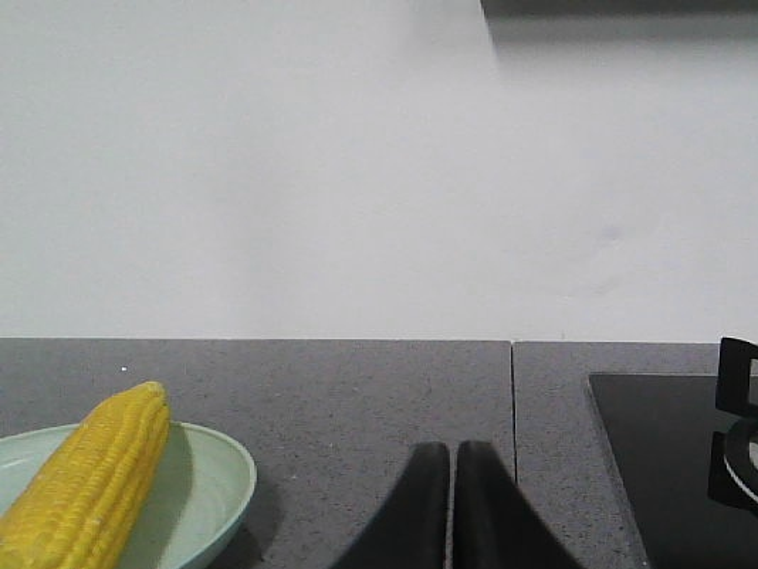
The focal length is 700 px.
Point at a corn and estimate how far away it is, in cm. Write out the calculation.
Location: (67, 525)
Endpoints: (33, 478), (132, 527)
Span in the image = sqrt((132 - 33)^2 + (527 - 478)^2) = 110 px
Actual span: about 4.7 cm
Depth = focal length * actual span / span in the image = 700 * 4.7 / 110 = 29.9 cm
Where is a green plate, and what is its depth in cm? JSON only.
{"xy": [200, 495], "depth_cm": 36.4}
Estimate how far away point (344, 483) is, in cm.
39.7
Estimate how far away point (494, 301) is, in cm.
65.7
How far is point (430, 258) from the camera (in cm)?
64.9
